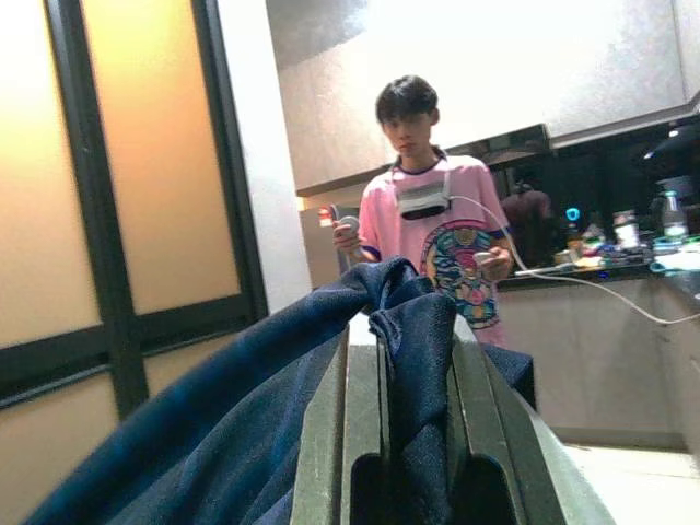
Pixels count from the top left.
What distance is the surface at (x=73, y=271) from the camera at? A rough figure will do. ~833 mm.
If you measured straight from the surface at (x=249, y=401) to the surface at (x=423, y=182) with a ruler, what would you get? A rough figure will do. ~1362 mm.
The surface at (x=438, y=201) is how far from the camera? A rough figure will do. ~1385 mm.
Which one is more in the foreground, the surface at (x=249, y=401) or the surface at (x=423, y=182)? The surface at (x=249, y=401).
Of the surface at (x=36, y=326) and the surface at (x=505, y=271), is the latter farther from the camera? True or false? True.
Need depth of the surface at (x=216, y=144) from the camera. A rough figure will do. ~1144 mm.
